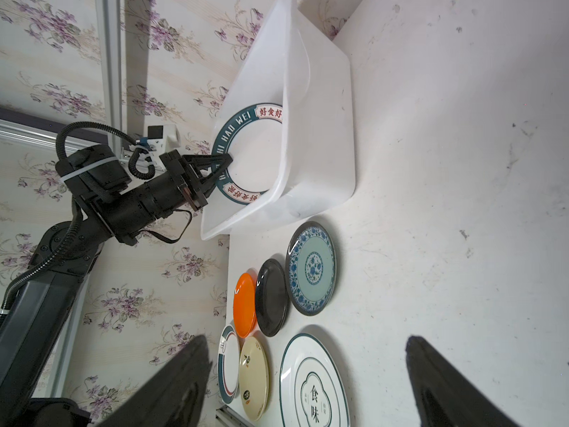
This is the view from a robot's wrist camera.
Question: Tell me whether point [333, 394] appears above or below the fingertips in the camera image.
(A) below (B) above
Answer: (A)

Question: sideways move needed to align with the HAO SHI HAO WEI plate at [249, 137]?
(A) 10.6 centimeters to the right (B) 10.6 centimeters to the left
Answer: (B)

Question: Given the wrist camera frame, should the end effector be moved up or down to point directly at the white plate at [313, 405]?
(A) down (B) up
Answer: (A)

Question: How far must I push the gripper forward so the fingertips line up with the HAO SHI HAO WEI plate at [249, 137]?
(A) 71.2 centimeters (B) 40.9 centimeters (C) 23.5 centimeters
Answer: (B)

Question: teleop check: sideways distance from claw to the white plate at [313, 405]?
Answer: 1.6 centimeters to the right

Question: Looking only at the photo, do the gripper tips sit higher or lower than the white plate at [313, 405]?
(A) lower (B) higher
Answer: (B)

